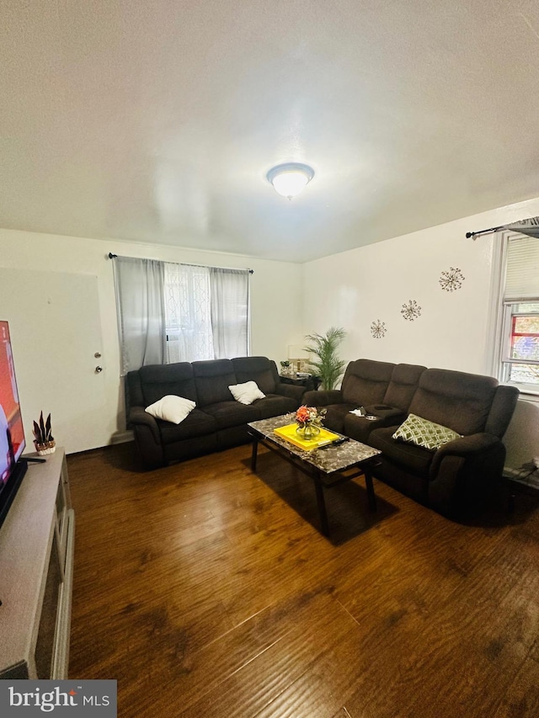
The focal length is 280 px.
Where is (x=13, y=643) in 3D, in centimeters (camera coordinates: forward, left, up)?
(80, 73, -81)

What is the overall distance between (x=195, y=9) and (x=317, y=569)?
255cm

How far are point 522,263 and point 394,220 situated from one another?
118 cm

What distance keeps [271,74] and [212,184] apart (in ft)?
3.34

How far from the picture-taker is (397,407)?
312 centimetres

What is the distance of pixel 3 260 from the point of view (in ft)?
9.36

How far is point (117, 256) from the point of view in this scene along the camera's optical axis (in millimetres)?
3359

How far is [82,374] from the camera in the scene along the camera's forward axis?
328cm

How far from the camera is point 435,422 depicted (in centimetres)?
271

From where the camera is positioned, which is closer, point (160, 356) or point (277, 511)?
point (277, 511)

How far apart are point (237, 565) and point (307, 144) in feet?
8.24

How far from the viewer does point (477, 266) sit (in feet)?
8.99

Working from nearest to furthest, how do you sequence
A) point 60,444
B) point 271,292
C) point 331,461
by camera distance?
point 331,461
point 60,444
point 271,292

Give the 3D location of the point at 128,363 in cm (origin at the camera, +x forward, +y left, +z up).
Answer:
(356, 177, -5)

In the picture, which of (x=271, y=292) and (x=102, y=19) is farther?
(x=271, y=292)

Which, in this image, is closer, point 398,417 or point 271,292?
point 398,417

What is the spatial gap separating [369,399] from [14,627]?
3.28 meters

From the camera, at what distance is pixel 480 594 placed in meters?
1.54

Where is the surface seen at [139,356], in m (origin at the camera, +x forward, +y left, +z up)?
(3.62, 1.66, 0.03)

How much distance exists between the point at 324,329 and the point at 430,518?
2.97 metres

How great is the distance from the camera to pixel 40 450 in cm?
195

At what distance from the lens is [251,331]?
449 cm

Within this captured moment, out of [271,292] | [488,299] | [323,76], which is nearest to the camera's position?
[323,76]
